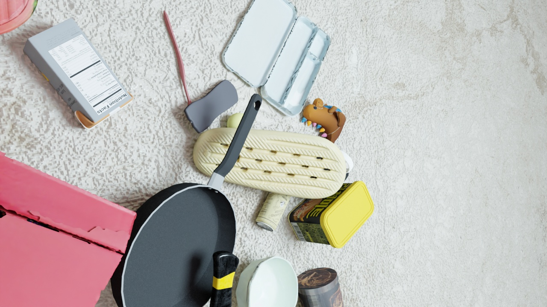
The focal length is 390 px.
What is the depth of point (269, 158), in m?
0.62
